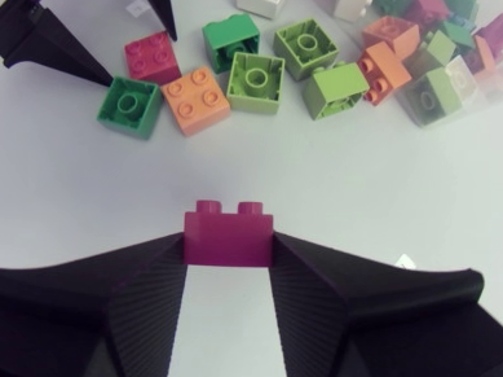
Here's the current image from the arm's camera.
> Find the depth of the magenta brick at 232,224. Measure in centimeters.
Estimated at 9.6 centimeters.
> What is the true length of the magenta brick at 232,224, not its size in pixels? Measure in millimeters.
30 millimeters, roughly.
